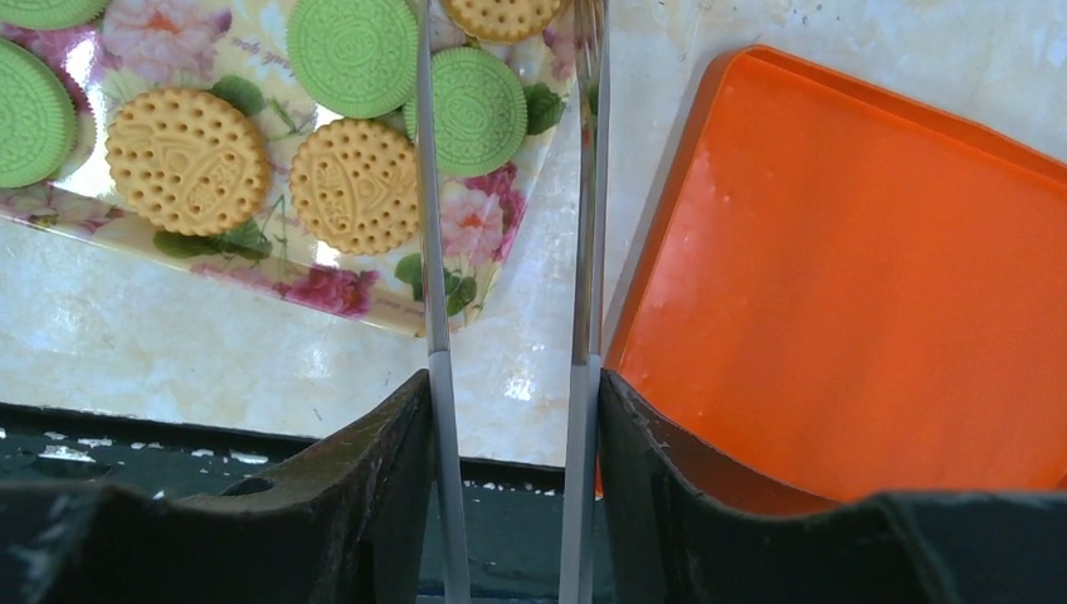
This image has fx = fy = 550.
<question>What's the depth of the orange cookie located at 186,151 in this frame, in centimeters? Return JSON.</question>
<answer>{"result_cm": 17.6}</answer>
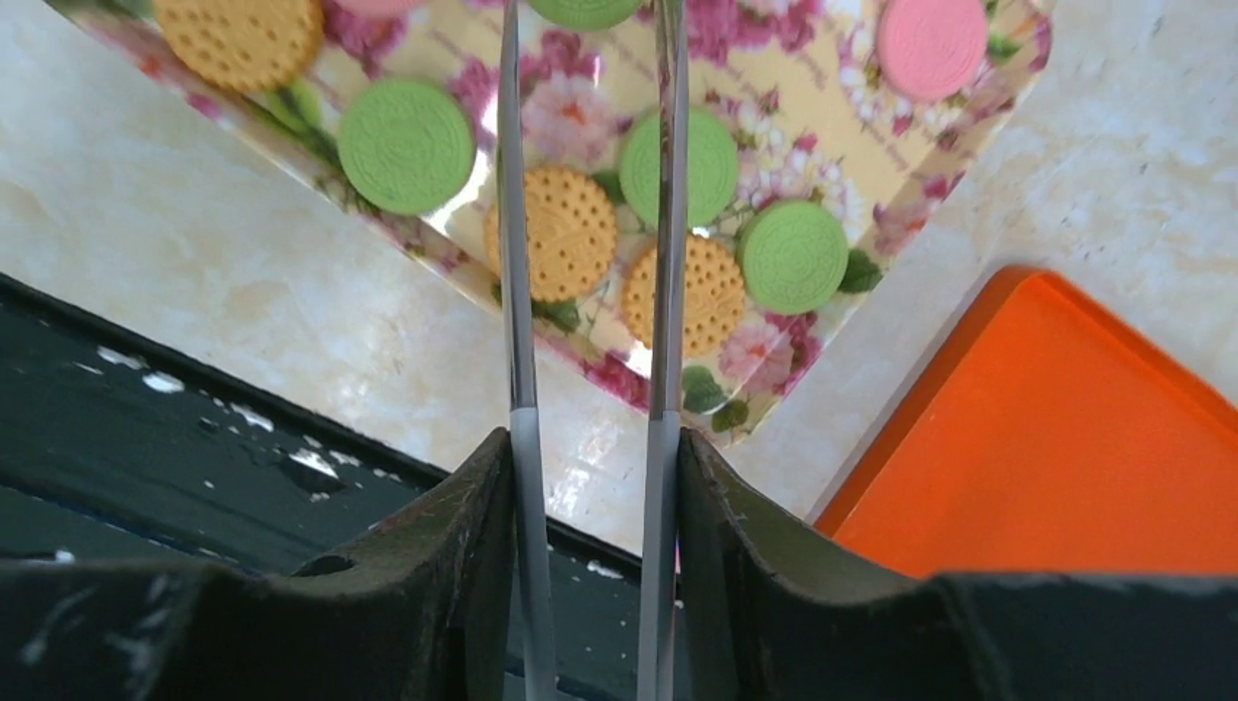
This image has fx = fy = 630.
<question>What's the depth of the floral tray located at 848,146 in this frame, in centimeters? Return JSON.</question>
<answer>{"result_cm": 24.6}</answer>
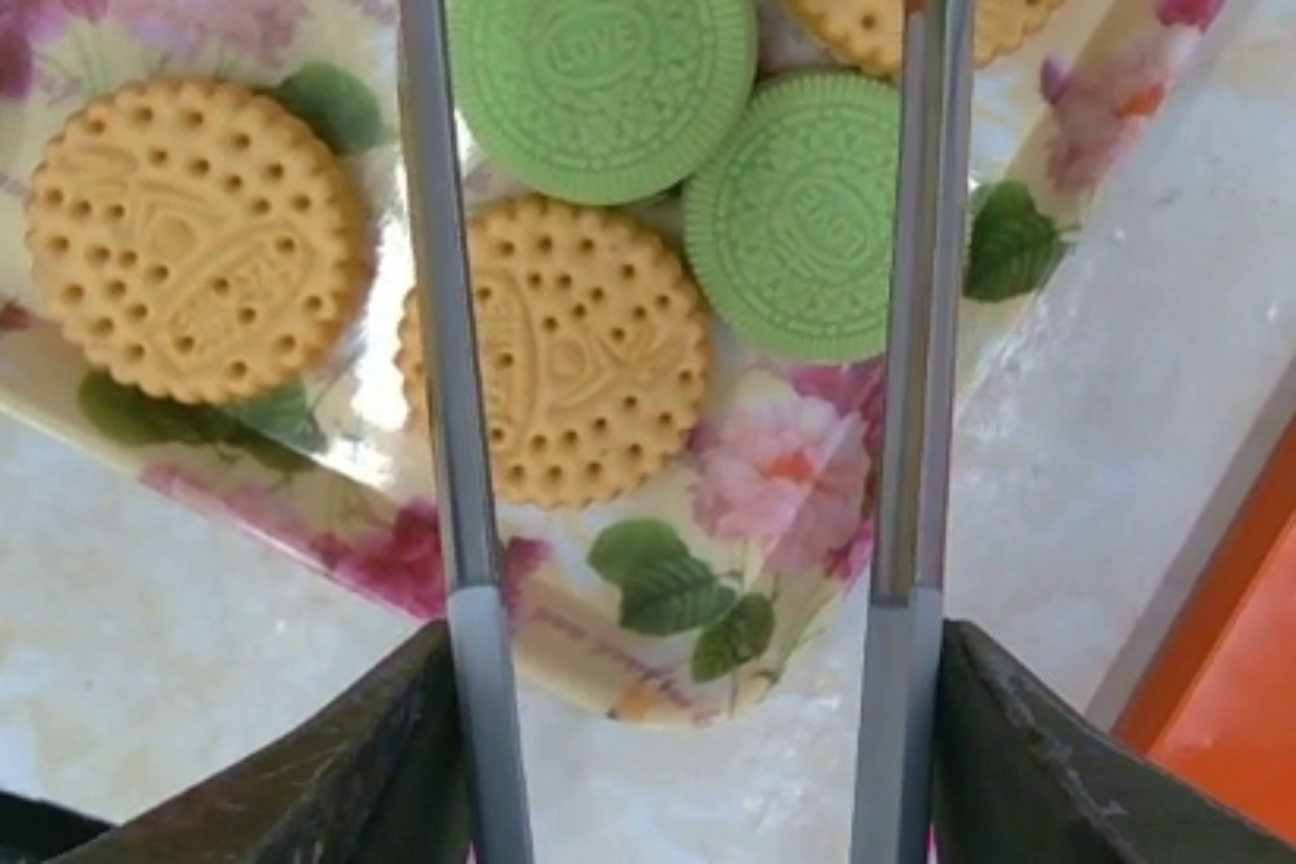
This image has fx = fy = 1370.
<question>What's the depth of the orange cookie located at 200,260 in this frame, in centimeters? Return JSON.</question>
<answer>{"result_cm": 19.9}</answer>
